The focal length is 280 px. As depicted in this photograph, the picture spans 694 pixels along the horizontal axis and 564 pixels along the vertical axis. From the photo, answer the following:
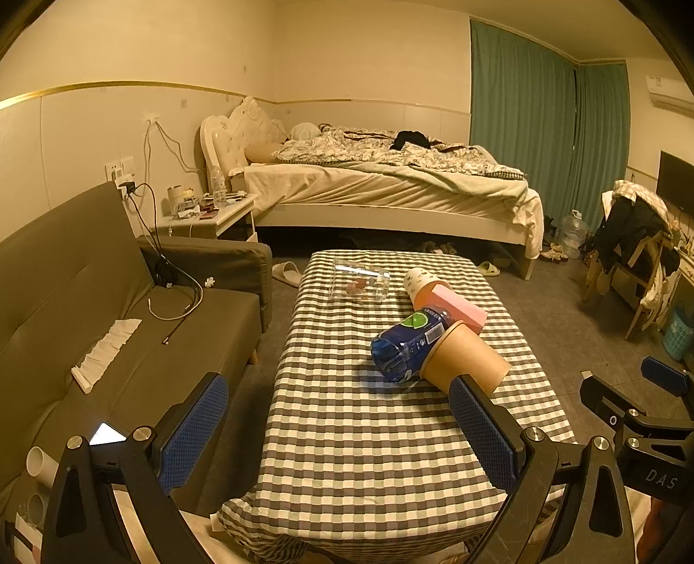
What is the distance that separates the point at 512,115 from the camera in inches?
92.47

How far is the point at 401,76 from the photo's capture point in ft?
7.462

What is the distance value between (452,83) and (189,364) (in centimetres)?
326.5

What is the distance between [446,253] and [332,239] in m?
0.779

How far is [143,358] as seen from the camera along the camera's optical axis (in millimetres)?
575

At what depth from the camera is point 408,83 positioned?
7.583 feet

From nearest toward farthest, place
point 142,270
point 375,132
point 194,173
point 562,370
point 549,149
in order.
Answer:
1. point 142,270
2. point 562,370
3. point 194,173
4. point 375,132
5. point 549,149

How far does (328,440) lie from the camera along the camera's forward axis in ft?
0.857

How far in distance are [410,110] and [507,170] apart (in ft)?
5.257

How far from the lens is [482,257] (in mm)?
1784

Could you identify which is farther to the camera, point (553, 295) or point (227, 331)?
point (553, 295)

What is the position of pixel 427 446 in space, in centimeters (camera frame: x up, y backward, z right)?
(-17.8, -25.4, 9.0)

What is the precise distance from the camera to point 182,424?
0.069 meters

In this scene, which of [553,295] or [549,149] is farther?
[549,149]

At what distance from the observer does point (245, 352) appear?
30.59 inches

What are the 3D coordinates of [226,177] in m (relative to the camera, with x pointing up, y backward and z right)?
(0.640, -1.475, -0.719)

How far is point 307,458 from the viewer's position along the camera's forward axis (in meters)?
0.240

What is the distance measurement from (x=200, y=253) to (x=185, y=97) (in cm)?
104.2

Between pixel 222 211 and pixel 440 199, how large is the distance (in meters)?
1.147

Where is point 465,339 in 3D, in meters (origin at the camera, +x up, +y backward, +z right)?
(-0.064, -0.294, 0.138)

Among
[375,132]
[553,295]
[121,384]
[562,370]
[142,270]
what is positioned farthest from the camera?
[375,132]

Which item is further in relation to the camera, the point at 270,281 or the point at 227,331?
the point at 270,281

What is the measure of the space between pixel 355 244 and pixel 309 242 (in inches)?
12.47
